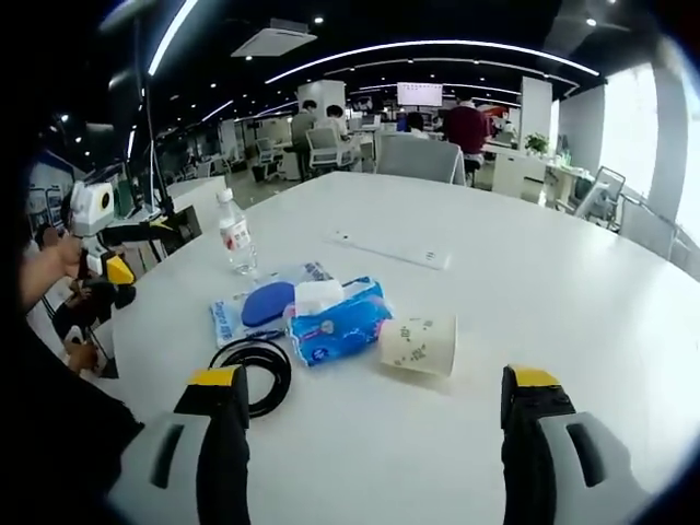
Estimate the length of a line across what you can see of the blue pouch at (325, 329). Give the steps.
True size ≈ 12.9 cm
Endpoints: (293, 343), (384, 304)
Size in pixels = √((384 - 293)² + (343 - 304)²) = 99 px
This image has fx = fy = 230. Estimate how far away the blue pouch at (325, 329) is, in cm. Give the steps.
Distance = focal length · true size / size in pixels = 230 · 12.9 / 99 = 30.0 cm
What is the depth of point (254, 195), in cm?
359.8
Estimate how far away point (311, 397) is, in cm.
24.0
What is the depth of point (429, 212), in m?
0.65
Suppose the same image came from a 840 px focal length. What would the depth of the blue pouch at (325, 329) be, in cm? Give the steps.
Distance = focal length · true size / size in pixels = 840 · 12.9 / 99 = 109.5 cm
